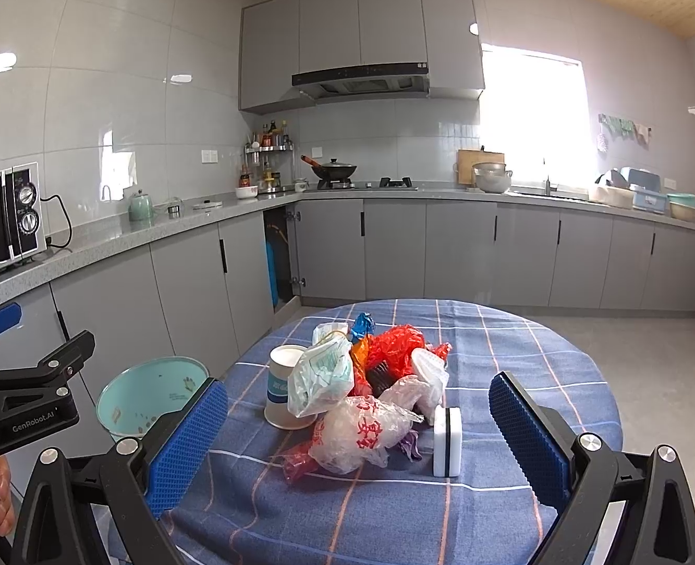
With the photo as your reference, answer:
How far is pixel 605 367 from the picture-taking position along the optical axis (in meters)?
1.239

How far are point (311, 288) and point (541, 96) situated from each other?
2.326 m

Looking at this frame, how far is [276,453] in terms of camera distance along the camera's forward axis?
1.006ft

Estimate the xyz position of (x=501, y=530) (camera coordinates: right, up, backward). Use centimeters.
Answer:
(13.1, -21.3, -19.1)

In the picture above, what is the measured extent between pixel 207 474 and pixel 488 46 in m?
2.871

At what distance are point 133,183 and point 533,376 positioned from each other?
1791 mm

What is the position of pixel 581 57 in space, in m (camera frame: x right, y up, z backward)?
(1.911, 1.875, -1.616)

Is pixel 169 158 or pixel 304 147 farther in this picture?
pixel 304 147

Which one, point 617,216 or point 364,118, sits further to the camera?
point 364,118

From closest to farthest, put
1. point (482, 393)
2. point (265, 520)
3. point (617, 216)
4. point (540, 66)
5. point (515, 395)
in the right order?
point (515, 395) < point (265, 520) < point (482, 393) < point (617, 216) < point (540, 66)

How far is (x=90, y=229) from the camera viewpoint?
1111 mm

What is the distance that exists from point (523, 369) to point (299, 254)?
1820mm

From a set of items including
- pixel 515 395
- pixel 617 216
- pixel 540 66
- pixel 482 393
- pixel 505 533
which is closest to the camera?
pixel 515 395

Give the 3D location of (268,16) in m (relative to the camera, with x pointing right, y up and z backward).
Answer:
(-0.633, 2.080, -1.817)

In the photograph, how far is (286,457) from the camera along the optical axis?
0.275 meters

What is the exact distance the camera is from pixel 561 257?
170.1cm

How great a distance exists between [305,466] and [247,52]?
2.695m

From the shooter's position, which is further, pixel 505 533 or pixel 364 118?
pixel 364 118

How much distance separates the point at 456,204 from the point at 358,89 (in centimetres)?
117.3

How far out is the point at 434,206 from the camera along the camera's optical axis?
5.986ft

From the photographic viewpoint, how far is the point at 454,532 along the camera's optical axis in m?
0.198

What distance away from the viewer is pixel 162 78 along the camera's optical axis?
4.382 feet

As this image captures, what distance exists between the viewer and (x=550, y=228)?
1.663 meters
